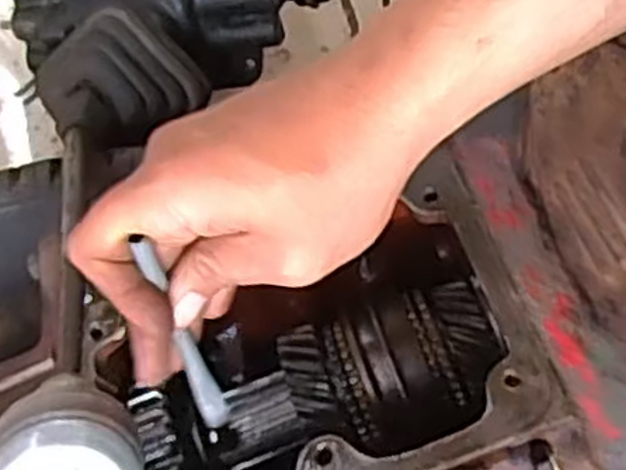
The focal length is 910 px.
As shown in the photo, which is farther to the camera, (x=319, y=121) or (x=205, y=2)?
(x=205, y=2)

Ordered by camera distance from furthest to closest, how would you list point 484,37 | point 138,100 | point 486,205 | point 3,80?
point 3,80 → point 138,100 → point 486,205 → point 484,37

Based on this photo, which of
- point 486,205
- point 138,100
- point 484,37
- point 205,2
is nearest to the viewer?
point 484,37

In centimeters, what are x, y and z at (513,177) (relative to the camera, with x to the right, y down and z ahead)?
(9.6, -2.8, 43.2)

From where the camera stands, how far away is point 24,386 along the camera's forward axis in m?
0.44

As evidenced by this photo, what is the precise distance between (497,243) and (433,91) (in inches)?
4.83

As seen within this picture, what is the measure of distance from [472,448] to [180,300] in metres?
0.13

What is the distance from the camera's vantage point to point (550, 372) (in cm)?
38.6

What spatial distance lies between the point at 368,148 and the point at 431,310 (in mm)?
156

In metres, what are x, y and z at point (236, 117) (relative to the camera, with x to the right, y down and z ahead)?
(-0.027, -0.042, 0.321)

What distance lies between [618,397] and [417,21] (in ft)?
0.60

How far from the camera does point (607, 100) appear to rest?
0.38 meters

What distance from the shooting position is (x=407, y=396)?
44.0 cm

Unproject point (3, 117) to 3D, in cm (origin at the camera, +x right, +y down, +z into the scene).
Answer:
(-26.9, -10.3, 79.5)

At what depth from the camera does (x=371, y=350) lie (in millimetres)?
452

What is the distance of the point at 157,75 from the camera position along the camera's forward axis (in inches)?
24.95

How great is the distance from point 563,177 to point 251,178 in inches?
6.30

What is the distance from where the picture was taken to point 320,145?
0.31 m

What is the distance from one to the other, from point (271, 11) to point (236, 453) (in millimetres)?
370

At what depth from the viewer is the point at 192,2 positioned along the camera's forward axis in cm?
69.5

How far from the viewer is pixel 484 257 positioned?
41.3cm

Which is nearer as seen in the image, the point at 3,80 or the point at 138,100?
the point at 138,100
